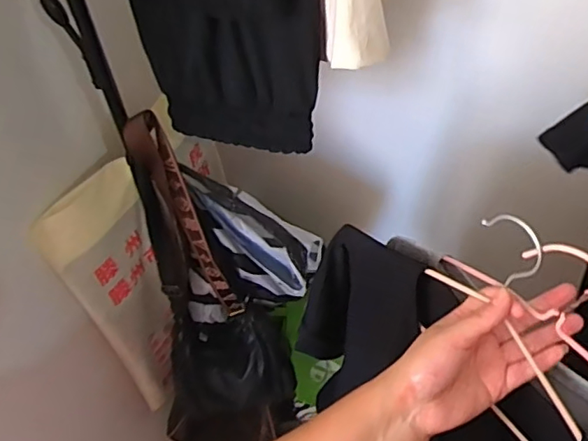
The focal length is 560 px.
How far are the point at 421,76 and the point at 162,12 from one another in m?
0.458

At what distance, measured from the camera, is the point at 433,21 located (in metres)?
0.815

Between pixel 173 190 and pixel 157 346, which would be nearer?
pixel 173 190

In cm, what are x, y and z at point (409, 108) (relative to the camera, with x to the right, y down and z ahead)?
(19.5, -18.9, 94.1)

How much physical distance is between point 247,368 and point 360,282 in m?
0.362

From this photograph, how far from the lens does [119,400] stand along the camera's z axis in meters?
0.939

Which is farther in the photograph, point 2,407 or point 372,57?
point 2,407

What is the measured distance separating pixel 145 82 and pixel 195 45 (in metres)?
0.187

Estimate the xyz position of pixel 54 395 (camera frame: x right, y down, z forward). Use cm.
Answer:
(-35.5, 25.9, 82.7)

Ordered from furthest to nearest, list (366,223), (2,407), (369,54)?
(366,223)
(2,407)
(369,54)

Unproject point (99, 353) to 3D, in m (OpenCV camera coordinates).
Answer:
(-0.309, 0.211, 0.886)

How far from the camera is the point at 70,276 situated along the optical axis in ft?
2.410

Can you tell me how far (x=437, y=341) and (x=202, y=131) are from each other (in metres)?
0.381

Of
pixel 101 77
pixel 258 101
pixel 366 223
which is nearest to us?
pixel 258 101

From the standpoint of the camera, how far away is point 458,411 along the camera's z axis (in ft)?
1.385

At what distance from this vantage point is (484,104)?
2.744 feet

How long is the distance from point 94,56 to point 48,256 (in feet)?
0.835

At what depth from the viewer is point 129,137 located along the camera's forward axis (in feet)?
2.375

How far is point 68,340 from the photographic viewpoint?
32.40 inches

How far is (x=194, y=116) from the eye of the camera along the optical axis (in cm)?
66.3

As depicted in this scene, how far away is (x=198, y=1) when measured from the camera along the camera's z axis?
54.4 centimetres

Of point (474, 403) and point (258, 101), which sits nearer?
point (474, 403)

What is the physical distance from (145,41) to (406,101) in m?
0.478
